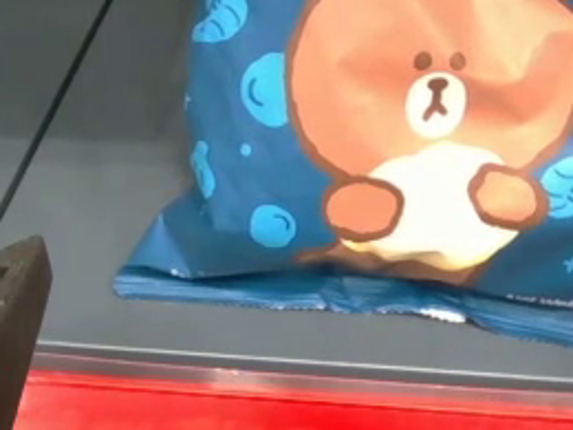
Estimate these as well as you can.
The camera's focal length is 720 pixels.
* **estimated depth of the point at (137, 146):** 0.297 m.
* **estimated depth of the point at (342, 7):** 0.178 m.
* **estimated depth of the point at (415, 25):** 0.177 m.
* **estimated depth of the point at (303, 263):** 0.209 m.
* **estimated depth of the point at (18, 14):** 0.376 m.
